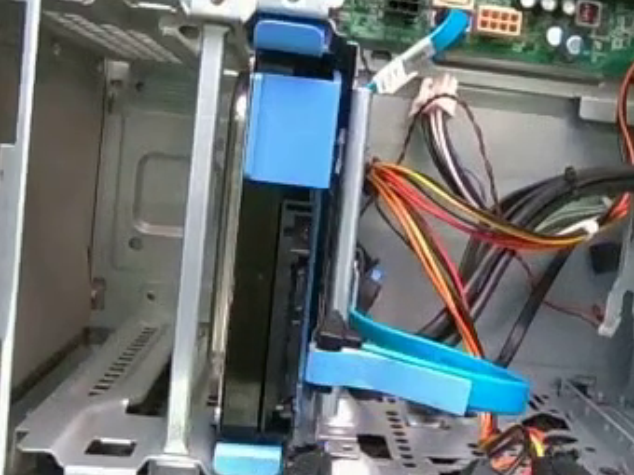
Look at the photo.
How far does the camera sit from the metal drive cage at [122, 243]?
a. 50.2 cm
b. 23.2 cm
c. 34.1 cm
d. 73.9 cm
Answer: c. 34.1 cm
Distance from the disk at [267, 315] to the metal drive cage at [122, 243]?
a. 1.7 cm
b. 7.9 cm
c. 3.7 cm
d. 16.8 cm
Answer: d. 16.8 cm
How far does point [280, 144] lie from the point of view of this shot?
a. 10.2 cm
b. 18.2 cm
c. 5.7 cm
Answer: b. 18.2 cm
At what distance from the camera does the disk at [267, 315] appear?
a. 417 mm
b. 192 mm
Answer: b. 192 mm
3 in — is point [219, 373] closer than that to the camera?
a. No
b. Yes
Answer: a. No
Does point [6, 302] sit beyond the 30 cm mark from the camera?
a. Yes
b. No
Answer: b. No
